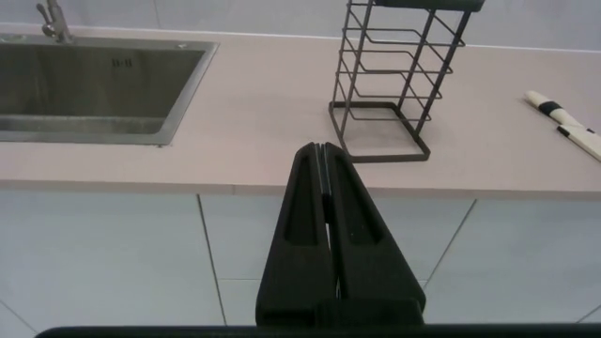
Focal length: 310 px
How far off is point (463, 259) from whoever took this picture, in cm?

Approximately 47.7 centimetres.

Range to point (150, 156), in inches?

I'd estimate 14.6 inches.

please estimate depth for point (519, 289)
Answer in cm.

I'd estimate 56.1 centimetres.

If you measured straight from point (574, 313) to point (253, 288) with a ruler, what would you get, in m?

Around 0.696 metres, point to point.

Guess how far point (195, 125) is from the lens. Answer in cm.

Estimated at 43.1 centimetres.

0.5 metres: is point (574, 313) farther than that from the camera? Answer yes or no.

yes

